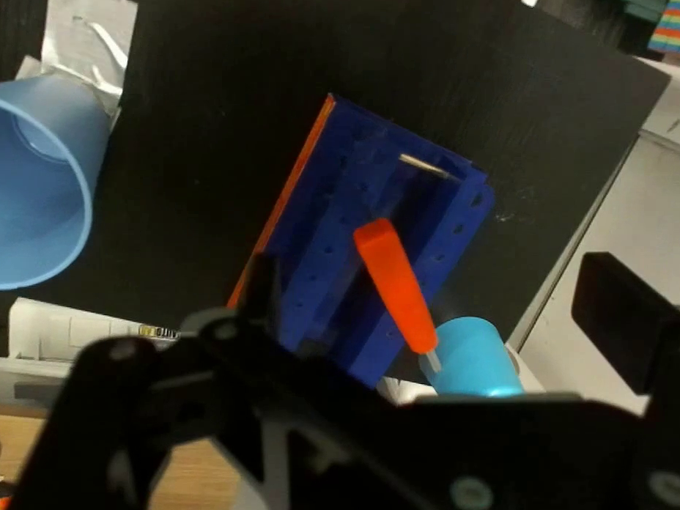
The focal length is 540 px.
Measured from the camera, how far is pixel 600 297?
0.482 ft

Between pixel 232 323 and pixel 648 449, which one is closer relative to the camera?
pixel 648 449

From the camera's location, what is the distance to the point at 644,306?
128mm

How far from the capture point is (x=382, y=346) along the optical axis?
15.05 inches

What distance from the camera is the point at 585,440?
0.08m

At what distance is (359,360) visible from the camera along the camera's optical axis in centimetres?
38.5

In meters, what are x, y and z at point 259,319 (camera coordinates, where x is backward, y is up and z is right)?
(-0.121, -0.014, -0.018)

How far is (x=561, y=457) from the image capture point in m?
0.08

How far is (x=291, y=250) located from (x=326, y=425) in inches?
11.58

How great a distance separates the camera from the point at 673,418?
0.08 m

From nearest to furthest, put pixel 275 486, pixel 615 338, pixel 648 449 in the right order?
1. pixel 648 449
2. pixel 275 486
3. pixel 615 338

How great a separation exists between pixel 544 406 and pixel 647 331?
0.167 feet

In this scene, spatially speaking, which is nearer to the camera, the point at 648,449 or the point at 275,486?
the point at 648,449

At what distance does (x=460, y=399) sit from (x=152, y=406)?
5.7cm

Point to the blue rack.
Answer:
(339, 208)

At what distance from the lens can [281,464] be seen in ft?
0.32

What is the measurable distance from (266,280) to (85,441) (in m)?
0.06

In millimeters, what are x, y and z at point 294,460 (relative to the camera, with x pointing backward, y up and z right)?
(-100, -38, -9)
